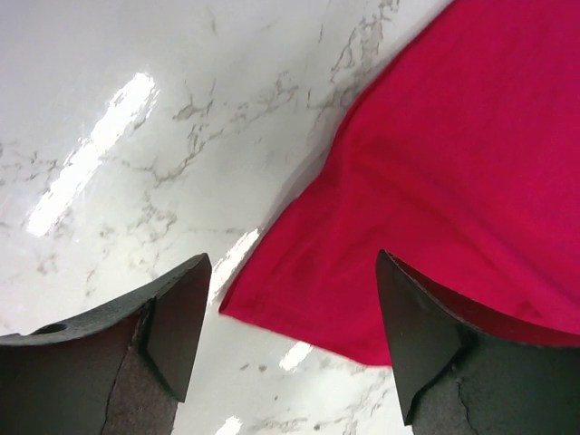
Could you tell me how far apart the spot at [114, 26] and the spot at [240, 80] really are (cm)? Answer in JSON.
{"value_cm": 5.5}
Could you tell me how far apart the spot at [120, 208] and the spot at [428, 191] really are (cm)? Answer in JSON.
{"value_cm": 16.7}
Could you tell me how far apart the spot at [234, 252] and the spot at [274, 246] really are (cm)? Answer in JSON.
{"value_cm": 2.2}
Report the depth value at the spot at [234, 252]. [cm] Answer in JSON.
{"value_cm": 19.1}
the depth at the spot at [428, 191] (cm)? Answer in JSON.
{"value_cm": 20.7}
